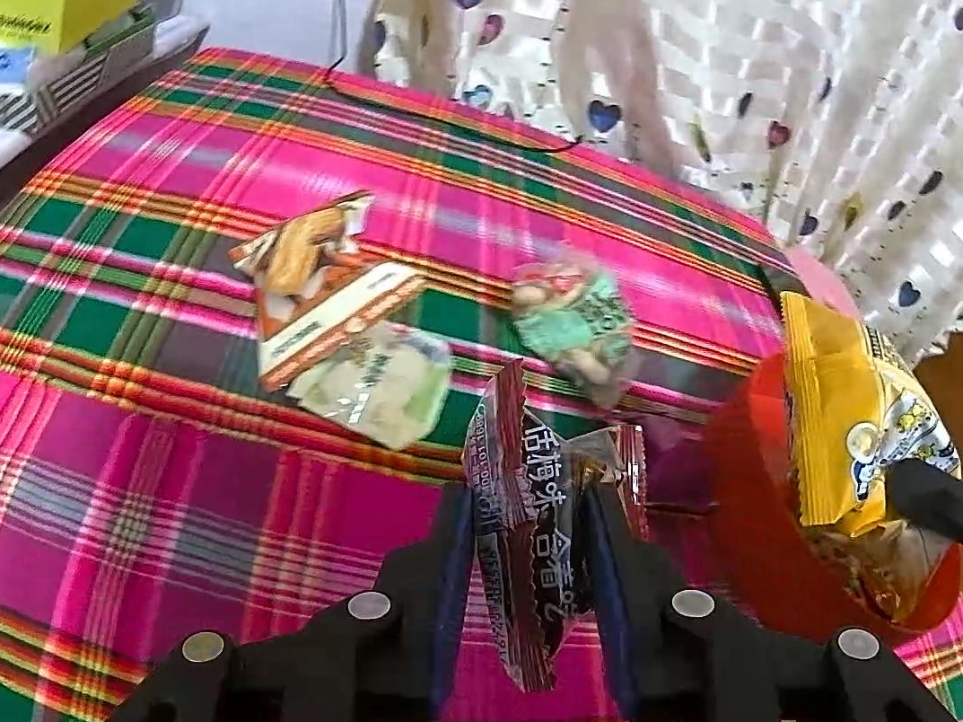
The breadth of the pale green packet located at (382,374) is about 5.8 cm.
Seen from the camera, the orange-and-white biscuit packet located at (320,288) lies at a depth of 24.1 cm.
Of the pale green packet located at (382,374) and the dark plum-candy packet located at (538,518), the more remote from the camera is the pale green packet.
